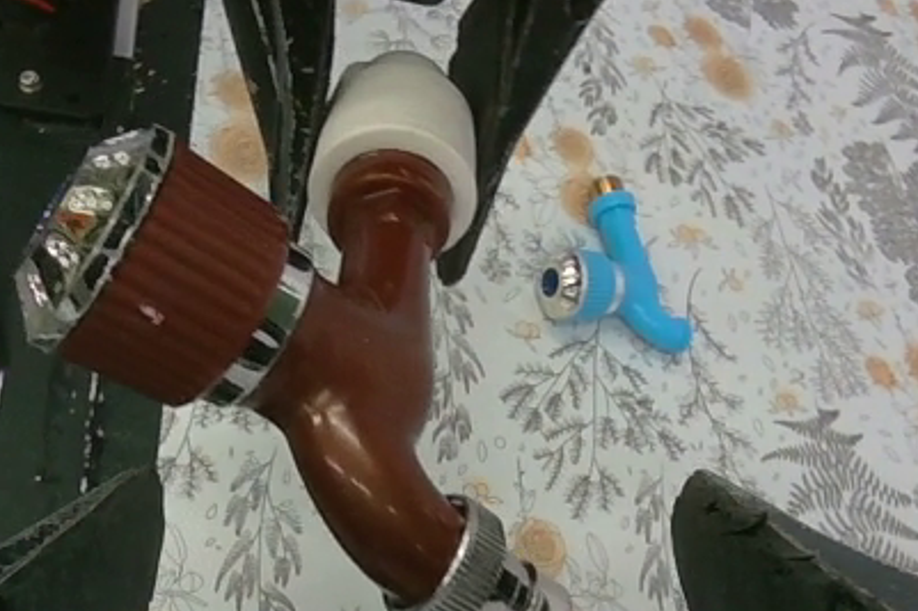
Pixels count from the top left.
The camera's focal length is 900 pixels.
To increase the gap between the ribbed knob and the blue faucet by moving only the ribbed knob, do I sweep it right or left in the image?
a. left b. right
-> a
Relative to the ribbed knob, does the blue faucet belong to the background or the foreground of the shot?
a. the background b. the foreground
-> a
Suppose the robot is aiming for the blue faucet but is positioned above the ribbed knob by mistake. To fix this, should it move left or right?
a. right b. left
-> a
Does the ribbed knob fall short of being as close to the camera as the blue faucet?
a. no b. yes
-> a
